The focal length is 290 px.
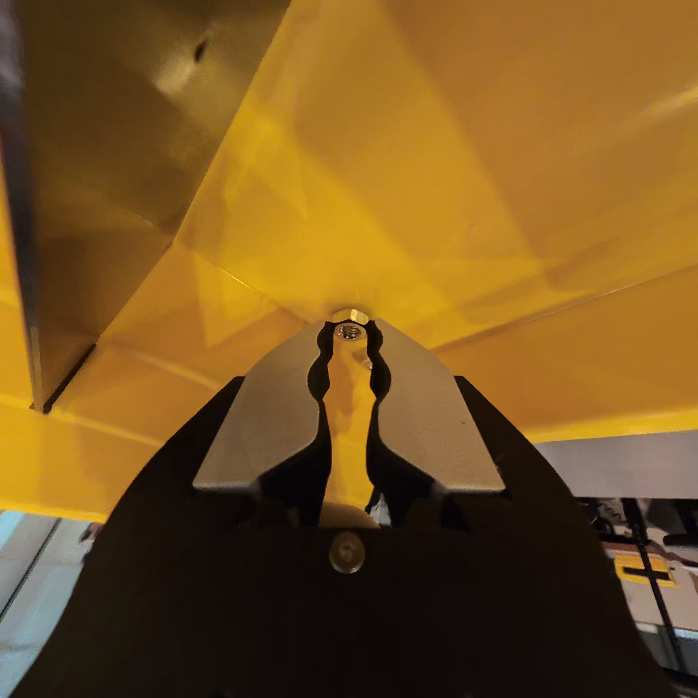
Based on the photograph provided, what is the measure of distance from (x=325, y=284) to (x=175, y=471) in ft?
0.30

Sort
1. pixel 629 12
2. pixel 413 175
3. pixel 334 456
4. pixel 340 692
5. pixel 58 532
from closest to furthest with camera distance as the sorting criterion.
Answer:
pixel 340 692 < pixel 629 12 < pixel 413 175 < pixel 334 456 < pixel 58 532

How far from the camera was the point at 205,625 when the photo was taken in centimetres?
4.1

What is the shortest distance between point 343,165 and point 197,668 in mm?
110

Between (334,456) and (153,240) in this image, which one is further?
(334,456)

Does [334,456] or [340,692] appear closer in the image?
[340,692]

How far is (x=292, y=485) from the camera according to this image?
6.8cm

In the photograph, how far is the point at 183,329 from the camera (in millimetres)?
116

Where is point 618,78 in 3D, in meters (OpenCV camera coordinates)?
(0.059, -0.059, 0.064)

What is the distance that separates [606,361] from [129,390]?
0.546 ft

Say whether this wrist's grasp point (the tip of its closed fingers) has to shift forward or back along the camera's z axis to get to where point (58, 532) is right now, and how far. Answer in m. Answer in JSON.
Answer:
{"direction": "forward", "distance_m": 3.112}

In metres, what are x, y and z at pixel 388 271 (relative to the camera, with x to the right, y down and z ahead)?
(0.016, -0.032, 0.121)

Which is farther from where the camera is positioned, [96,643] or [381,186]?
[381,186]

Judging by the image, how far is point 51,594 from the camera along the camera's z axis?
3.09 meters

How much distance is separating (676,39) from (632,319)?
0.08 m

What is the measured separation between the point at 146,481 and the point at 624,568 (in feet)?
7.85

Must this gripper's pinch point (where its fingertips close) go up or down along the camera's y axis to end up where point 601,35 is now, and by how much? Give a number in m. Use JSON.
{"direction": "up", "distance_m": 0.053}

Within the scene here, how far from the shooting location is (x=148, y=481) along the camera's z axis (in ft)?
0.21

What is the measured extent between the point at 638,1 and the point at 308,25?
0.06 meters

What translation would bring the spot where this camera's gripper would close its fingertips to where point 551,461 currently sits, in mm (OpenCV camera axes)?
(202, 123, 150)

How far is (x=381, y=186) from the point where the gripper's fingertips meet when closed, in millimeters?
66

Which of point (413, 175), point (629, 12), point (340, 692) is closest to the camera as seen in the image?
point (340, 692)

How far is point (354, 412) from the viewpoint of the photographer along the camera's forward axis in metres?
0.17

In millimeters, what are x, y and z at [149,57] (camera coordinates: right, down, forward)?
(-26, -38, 38)

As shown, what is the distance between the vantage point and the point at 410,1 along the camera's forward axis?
6.0cm

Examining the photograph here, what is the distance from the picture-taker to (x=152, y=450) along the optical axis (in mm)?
100

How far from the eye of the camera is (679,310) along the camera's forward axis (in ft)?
0.31
